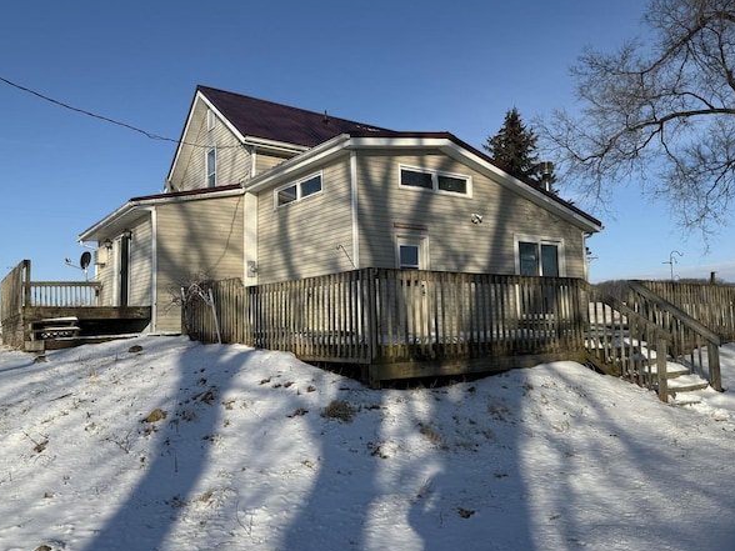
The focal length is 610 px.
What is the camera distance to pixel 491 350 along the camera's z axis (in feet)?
32.1

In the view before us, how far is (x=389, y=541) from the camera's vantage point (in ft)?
15.1

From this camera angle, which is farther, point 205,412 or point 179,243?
point 179,243

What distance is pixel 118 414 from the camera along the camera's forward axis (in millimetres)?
7677

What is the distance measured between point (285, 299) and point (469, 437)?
398 cm

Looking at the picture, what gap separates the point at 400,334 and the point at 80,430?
168 inches

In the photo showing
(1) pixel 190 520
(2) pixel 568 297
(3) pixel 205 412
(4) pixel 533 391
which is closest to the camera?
(1) pixel 190 520

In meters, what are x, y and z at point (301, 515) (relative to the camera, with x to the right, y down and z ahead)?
(-0.54, 1.99, 5.05)

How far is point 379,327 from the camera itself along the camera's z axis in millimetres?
8451

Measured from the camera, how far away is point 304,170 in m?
14.6

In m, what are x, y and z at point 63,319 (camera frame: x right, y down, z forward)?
(-7.39, 1.06, 14.66)

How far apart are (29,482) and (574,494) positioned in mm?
5185

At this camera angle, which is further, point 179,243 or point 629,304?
point 179,243

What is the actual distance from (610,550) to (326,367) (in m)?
5.67

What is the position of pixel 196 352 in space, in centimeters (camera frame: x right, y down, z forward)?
(-300, 136, 1065)

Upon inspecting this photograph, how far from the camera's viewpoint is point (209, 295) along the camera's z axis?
1183 cm

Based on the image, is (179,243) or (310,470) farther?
(179,243)

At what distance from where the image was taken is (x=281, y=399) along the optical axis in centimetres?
785

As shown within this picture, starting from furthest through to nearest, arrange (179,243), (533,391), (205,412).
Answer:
(179,243) > (533,391) > (205,412)

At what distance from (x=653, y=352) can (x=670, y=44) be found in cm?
1099

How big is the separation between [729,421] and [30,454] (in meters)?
9.32

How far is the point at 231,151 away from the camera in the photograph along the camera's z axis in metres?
19.4

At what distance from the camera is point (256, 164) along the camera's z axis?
59.0 ft
